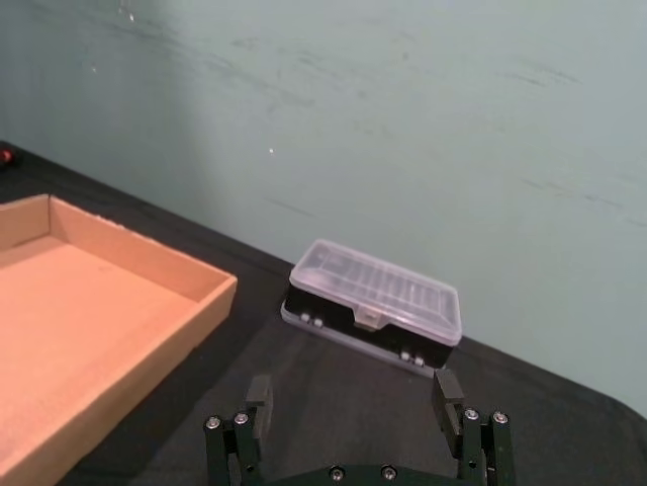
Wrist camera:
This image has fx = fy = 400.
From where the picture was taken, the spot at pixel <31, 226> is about 0.353 meters away.
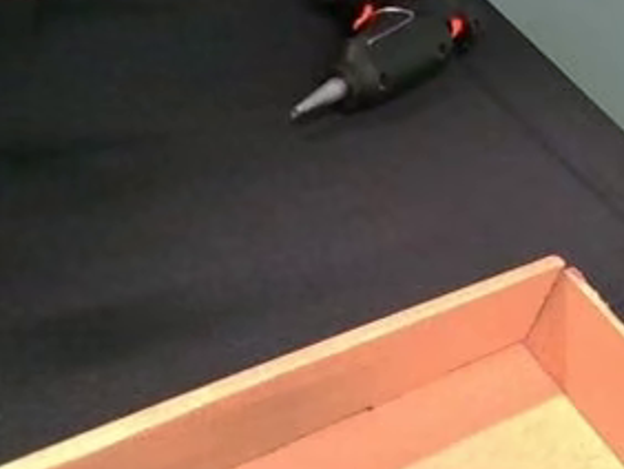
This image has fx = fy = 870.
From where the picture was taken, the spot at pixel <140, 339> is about 0.276 meters away.
